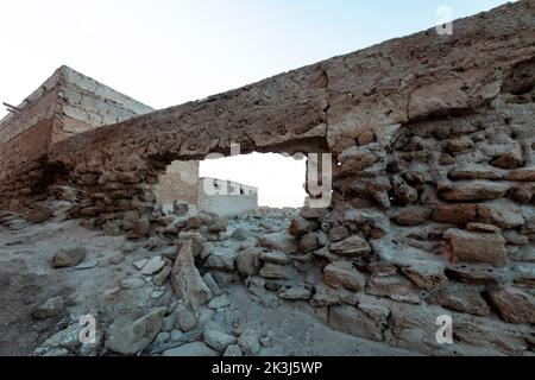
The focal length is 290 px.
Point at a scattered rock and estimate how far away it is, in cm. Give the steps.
Position in the image: (189, 279)
Opposite edges: (182, 245), (197, 309)
Size in pixels = sqrt((197 - 182)^2 + (309 - 245)^2) = 66 px
Actual size ≈ 55.0 cm
Distance from the camera = focal length * actual size / size in pixels = 290 * 55.0 / 66 = 241.7 cm
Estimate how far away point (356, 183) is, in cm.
235.2
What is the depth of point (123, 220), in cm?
342.2
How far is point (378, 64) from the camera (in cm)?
245.0
